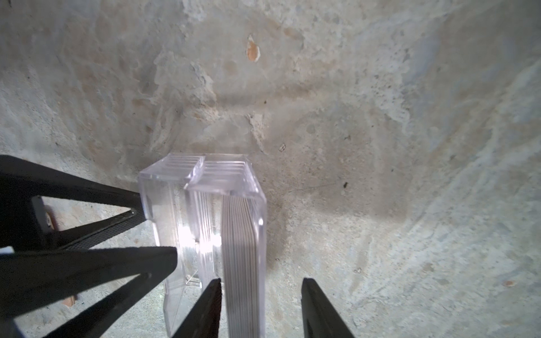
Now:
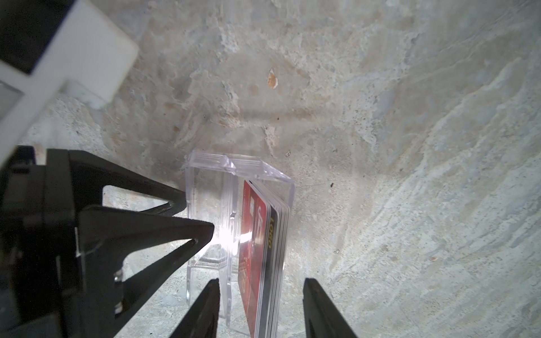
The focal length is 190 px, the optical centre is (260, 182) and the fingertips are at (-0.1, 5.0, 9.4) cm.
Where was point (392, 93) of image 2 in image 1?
[435, 40]
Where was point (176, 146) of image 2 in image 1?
[151, 149]
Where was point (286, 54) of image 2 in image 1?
[267, 10]
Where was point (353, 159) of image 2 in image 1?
[374, 148]
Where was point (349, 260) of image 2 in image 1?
[376, 282]
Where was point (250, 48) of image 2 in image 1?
[220, 11]
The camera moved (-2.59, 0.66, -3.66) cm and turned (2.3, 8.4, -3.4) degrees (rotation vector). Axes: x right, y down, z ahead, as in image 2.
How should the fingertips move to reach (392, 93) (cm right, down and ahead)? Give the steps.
Same point in image 1: (435, 40)
Lens distortion: small
Without the rotation = (435, 40) rotated by (-2.3, -8.4, 3.4) degrees = (392, 75)
Disparity in y = 75 − 93 = -18 px
Pixels from centre = 75 − 182 = -107 px
Depth = (focal length × move down − pixels from centre × move ahead) / disparity = (190 × 0.66 − (-107) × (-3.66)) / (-18) = (125.4 − 391.62) / (-18) = -266.22 / (-18) = 14.8 cm
Right of the camera ≈ 10.3 cm
Down from the camera ≈ -6.5 cm
Offset = (right, down, depth) − fingertips = (10.3, -6.5, 14.8) − (-0.1, 5.0, 9.4) = (10.4, -11.5, 5.4) cm
Would closing now pinch that exact spot? no
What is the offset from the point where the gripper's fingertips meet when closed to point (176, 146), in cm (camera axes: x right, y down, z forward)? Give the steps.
Same point in image 1: (151, 149)
Lens distortion: small
Without the rotation = (151, 149) rotated by (-2.3, -8.4, 3.4) degrees = (114, 146)
Disparity in x = 114 − 176 = -62 px
Pixels from centre = 114 − 260 = -146 px
Depth = (focal length × move right − pixels from centre × move ahead) / disparity = (190 × (-2.59) − (-146) × (-3.66)) / (-62) = (-492.1 − 534.36) / (-62) = -1026.46 / (-62) = 16.6 cm
Right of the camera ≈ -7.4 cm
Down from the camera ≈ -3.0 cm
Offset = (right, down, depth) − fingertips = (-7.4, -3.0, 16.6) − (-0.1, 5.0, 9.4) = (-7.3, -8.0, 7.2) cm
Would closing now pinch that exact spot? no
